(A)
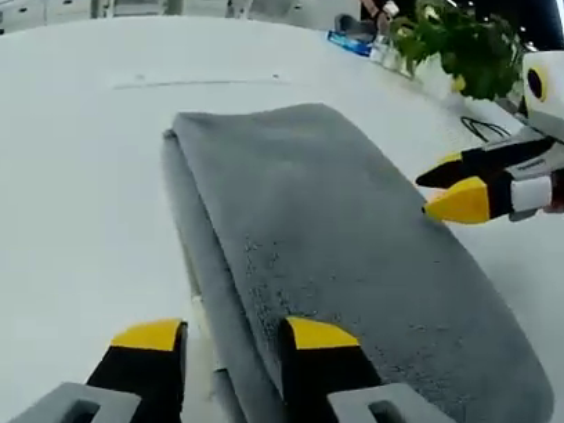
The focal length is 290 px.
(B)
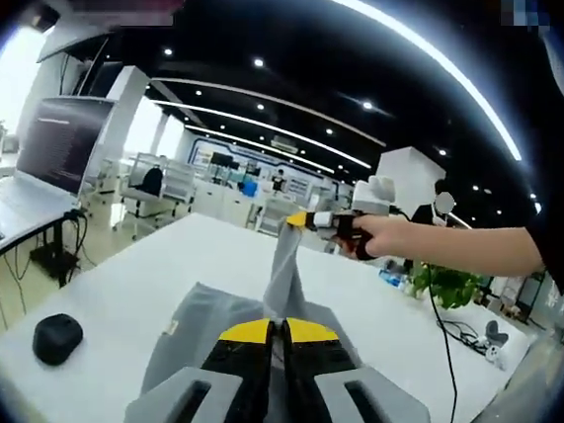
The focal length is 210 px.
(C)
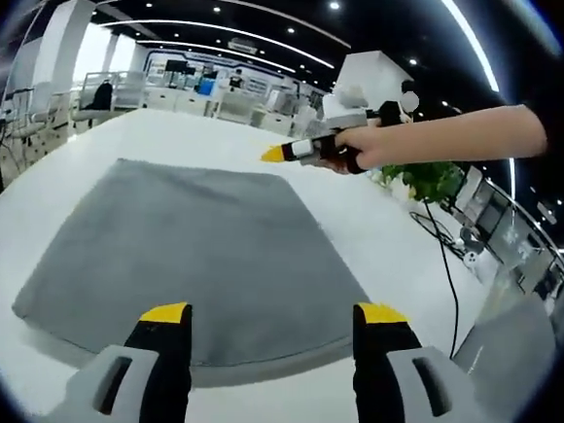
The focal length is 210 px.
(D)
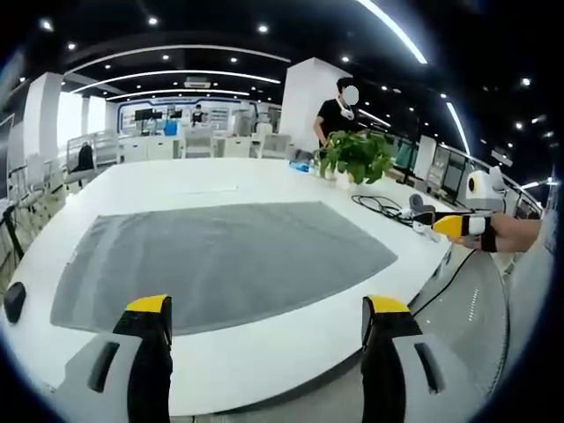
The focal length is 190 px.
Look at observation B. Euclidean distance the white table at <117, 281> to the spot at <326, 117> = 423 cm
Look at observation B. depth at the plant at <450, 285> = 63 cm
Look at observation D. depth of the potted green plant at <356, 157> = 73 cm
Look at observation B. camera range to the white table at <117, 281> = 32 cm
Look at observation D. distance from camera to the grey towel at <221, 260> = 31 cm
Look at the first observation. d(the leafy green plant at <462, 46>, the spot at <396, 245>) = 64 cm
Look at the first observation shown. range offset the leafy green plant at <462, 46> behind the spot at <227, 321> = 38 cm
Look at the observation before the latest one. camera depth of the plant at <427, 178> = 66 cm
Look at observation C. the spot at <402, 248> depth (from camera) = 41 cm
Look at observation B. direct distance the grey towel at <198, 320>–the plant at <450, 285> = 94 cm
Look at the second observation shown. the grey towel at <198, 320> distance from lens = 33 cm
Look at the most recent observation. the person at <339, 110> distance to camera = 156 cm
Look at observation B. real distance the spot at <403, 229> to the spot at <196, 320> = 38 cm
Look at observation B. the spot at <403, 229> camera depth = 26 cm
